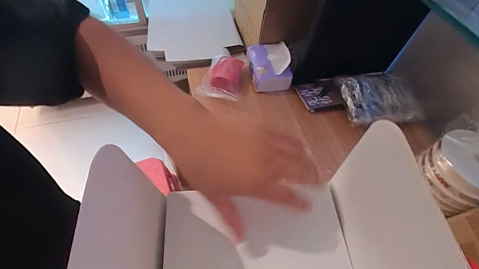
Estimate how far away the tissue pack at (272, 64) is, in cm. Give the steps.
Endpoints: (270, 44), (270, 92)
Physical size: about 13.4 cm
Size in the image = 92 - 44 = 48 px
Focal length: about 250 px
Depth = focal length * physical size / size in the image = 250 * 13.4 / 48 = 69.8 cm
